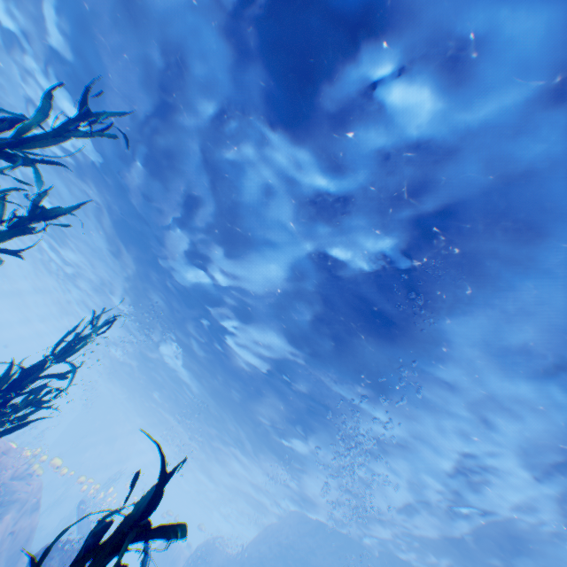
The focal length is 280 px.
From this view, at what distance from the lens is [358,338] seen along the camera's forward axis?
9.57 meters

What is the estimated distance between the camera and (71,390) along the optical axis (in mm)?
71938

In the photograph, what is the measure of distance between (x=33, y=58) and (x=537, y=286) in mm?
18473

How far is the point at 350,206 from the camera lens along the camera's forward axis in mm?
7336

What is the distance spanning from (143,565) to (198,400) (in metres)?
21.7

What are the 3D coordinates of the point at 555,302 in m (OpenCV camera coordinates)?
(5.74, 0.40, 5.99)

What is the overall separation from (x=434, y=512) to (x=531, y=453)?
6683mm

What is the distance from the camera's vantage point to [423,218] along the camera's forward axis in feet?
21.4

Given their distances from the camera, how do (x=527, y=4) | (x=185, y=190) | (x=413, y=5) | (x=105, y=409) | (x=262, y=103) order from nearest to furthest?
(x=527, y=4) → (x=413, y=5) → (x=262, y=103) → (x=185, y=190) → (x=105, y=409)

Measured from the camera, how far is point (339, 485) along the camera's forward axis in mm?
16172

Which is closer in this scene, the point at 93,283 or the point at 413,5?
the point at 413,5

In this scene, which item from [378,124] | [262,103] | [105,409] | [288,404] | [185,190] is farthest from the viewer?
[105,409]

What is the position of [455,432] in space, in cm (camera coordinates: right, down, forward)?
(570, 494, 938)

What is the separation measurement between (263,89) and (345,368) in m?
9.30

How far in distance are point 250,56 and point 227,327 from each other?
34.7 feet

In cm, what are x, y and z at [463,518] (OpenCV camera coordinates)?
(734, 958, 1155)

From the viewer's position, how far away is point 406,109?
18.6ft

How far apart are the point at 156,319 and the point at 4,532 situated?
10587mm

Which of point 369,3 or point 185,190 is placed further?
point 185,190

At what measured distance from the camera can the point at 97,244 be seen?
56.1 ft

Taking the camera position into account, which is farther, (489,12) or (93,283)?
(93,283)

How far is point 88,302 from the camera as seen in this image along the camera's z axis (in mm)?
24375

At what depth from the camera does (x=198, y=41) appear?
7.24m
